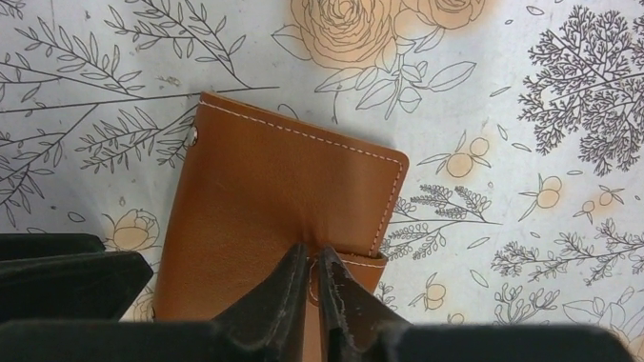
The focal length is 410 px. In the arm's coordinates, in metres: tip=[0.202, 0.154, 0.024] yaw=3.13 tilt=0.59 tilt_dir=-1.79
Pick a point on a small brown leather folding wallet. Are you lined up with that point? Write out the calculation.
Small brown leather folding wallet: pixel (286, 183)
Going straight down, the gripper lands at: (307, 240)
Gap right in the picture ≈ -0.008 m
Gap up in the picture ≈ 0.023 m
Picture right, in the arm's axes = (cos(yaw), sin(yaw)) = (cos(3.13), sin(3.13)) = (-1.000, 0.012)
Picture up, in the arm's axes = (-sin(yaw), cos(yaw)) = (-0.012, -1.000)
Move = gap right * picture right + gap up * picture up = -0.008 * (-1.000, 0.012) + 0.023 * (-0.012, -1.000) = (0.008, -0.023) m
New position = tip + move = (0.202, 0.154) + (0.008, -0.023) = (0.210, 0.131) m
Length of the move = sqrt(0.008^2 + (-0.023)^2) = 0.024 m
Lined up (within 0.02 m)? 0.024 >= 0.02, so no
